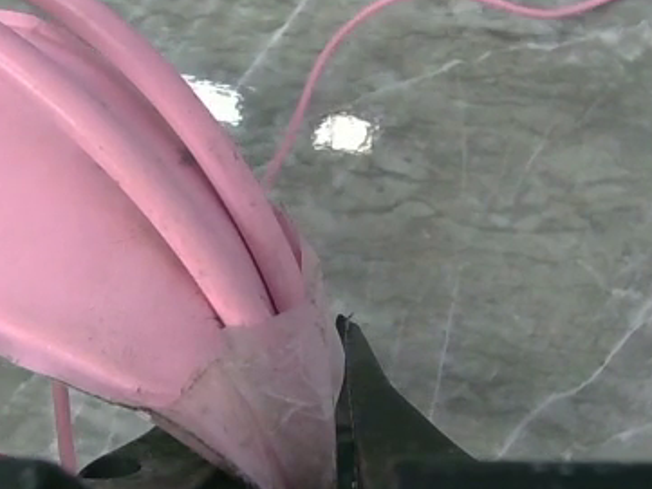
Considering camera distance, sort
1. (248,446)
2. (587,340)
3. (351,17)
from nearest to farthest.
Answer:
(248,446) → (587,340) → (351,17)

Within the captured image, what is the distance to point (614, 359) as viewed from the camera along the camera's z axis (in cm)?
33.4

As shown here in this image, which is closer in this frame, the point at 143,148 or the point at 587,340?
the point at 143,148

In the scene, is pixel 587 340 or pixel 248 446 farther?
pixel 587 340

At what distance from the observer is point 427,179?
354 mm

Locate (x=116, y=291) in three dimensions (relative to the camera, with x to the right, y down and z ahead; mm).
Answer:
(-24, 5, 81)

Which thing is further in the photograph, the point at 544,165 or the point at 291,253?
the point at 544,165

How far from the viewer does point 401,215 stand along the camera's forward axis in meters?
0.356

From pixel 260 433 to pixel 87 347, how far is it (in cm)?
2.2

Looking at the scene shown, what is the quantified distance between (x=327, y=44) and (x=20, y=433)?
0.272 m

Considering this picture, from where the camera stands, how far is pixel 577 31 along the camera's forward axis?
0.341m

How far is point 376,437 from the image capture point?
0.084 m

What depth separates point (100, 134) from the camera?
85 mm

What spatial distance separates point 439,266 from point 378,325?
4.3 centimetres

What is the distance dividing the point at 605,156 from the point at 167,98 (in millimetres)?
289

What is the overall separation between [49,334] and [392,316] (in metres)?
0.288

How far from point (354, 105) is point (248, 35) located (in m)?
0.069

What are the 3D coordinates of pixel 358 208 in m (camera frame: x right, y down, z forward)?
(0.016, -0.018, 0.361)

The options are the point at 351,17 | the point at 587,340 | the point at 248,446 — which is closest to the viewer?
the point at 248,446

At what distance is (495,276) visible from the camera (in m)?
0.346

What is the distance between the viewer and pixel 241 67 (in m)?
0.375

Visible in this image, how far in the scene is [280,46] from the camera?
37.1 cm

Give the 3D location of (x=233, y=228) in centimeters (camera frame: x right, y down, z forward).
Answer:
(-1.2, -0.2, 9.4)
